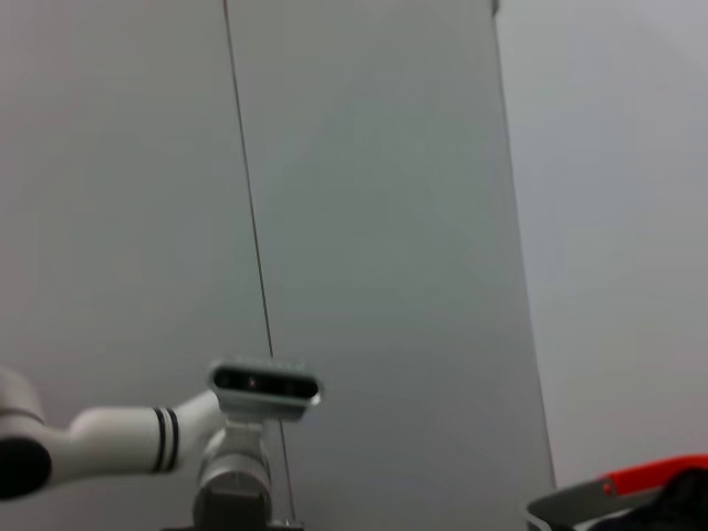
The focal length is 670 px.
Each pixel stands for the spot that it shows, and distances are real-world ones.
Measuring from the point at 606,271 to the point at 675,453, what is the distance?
238 mm

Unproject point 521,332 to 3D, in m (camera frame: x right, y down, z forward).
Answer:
(0.247, 0.101, 1.037)

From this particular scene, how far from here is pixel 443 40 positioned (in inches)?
38.35

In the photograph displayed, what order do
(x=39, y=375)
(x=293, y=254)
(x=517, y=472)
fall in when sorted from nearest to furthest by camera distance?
(x=39, y=375) → (x=293, y=254) → (x=517, y=472)

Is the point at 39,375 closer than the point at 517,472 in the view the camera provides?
Yes

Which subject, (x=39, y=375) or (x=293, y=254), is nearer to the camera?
(x=39, y=375)

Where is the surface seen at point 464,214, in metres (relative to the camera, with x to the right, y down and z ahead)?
(0.152, -0.079, 0.992)

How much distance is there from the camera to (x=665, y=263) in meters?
0.810

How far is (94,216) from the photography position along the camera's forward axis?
0.766 metres

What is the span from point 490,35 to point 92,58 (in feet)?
1.867

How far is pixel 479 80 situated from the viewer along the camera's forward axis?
1.004m

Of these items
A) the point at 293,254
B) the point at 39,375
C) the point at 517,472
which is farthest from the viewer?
the point at 517,472

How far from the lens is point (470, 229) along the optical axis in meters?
0.997

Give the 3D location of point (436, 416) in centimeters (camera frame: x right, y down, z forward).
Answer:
(10.7, 21.5, 96.4)

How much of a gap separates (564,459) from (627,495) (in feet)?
1.075

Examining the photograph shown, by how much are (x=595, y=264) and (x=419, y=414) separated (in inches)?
12.52

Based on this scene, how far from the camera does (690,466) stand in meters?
0.693

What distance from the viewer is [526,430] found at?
3.390 ft

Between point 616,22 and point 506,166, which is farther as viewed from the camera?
point 506,166

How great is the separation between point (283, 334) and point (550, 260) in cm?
41.0

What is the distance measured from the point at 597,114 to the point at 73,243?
2.184 feet

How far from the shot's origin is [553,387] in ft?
3.336

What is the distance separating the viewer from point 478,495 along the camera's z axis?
3.248 feet
